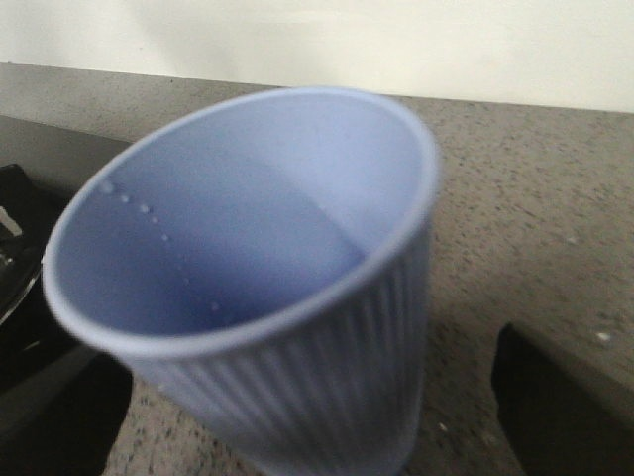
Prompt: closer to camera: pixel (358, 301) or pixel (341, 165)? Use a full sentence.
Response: Looking at pixel (358, 301) and pixel (341, 165), what sits nearer the lens is pixel (358, 301).

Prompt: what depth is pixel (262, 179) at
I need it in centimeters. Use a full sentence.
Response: The camera is separated from pixel (262, 179) by 13.6 centimetres.

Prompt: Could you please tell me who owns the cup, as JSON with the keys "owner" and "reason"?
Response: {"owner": null, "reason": "The photo does not show who owns the cup."}

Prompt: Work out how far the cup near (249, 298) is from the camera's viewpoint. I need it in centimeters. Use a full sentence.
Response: Relative to the camera, the cup near (249, 298) sits at a depth of 14.6 centimetres.

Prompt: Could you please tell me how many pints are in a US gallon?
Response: There are 8 US pints in one US gallon.

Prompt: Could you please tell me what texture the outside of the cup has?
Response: The outside of the cup has fine vertical ridges running down its side.

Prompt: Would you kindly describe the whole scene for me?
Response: A light blue cup with a ribbed outer wall is on a grey speckled surface, with a few droplets visible on its inner wall. A pale wall runs along the back, and dark, blurry shapes appear near the lower edges. Something black and shiny is partly visible at the left.

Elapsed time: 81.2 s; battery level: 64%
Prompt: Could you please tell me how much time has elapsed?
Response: 81.2 s

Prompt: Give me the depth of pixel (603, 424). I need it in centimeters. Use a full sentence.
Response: Seen from the camera, pixel (603, 424) lies at a depth of 7.2 centimetres.

